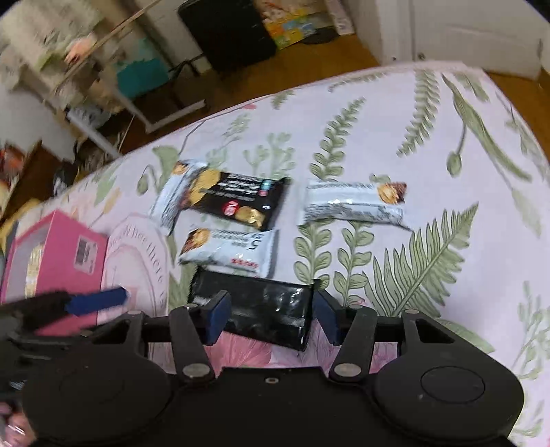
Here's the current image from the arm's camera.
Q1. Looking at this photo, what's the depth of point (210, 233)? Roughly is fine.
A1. It's about 242 millimeters away.

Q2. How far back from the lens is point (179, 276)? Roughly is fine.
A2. I'd say 258 millimeters.

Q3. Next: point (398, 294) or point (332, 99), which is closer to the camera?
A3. It's point (398, 294).

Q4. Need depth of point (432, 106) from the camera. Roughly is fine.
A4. The depth is 227 millimeters.

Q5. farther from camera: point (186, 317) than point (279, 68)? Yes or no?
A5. No.

